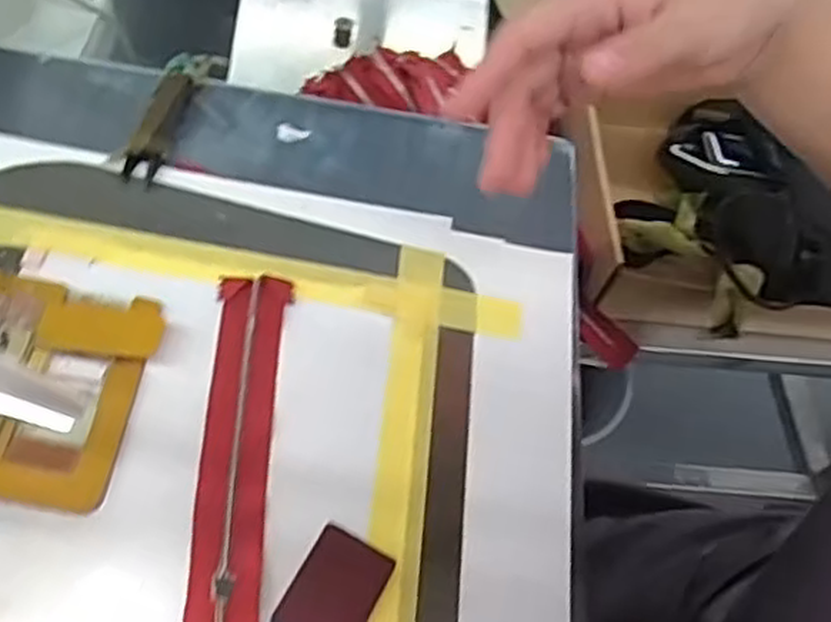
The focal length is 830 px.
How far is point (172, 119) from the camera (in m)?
0.502
